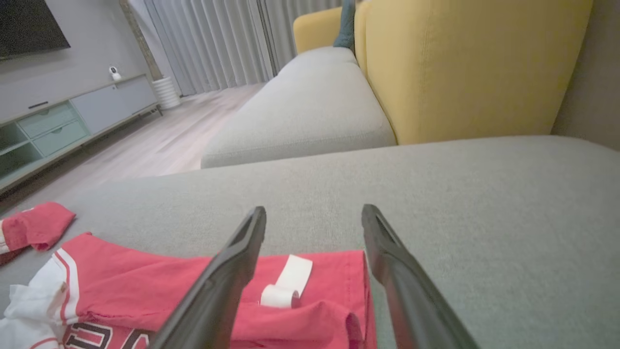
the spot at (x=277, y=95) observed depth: 37.1 in
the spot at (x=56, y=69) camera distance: 81.6 in
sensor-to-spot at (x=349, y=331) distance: 6.4 in
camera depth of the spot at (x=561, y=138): 15.0 in
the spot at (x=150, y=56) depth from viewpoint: 116.2 in
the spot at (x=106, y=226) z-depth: 14.7 in
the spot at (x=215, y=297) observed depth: 2.6 in
